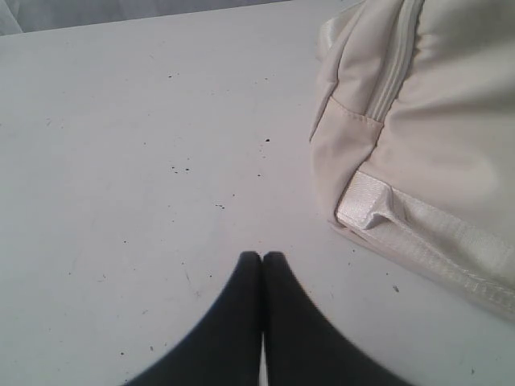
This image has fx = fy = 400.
distance from fingertips to the zipper: 0.188 m.
